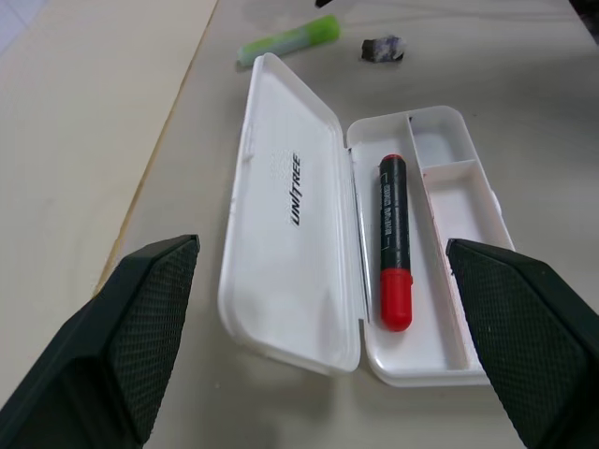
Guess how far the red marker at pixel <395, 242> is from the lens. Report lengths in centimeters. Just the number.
21.4
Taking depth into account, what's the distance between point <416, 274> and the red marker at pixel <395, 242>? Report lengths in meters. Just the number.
0.022
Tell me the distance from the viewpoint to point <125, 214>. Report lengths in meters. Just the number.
0.317
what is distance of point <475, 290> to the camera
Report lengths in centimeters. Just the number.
8.9
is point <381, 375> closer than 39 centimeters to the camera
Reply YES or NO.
YES
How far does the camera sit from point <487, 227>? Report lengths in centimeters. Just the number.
21.2
